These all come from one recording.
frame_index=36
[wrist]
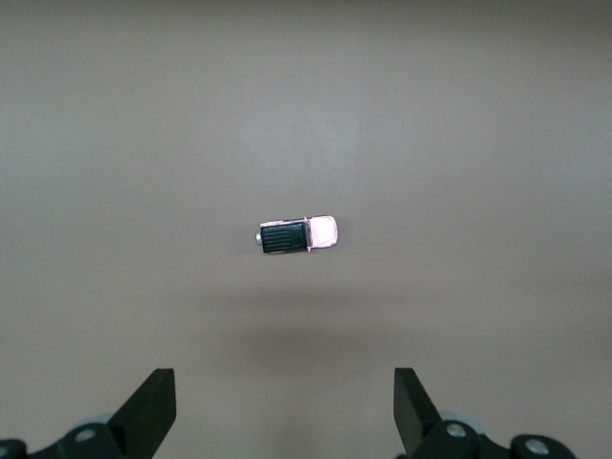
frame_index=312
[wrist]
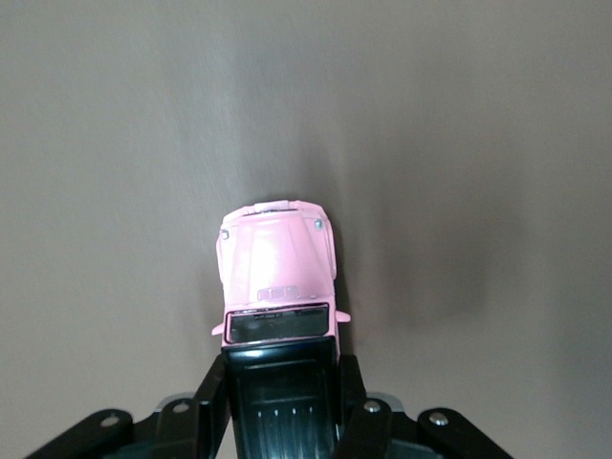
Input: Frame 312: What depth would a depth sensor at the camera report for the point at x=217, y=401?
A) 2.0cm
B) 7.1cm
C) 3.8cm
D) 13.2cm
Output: D
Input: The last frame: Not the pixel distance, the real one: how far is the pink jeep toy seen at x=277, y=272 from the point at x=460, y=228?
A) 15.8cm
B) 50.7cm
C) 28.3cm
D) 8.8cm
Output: D
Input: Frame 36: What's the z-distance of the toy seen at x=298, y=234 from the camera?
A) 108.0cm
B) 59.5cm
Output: B
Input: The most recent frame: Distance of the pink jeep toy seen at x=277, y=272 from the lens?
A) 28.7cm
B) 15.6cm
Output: B
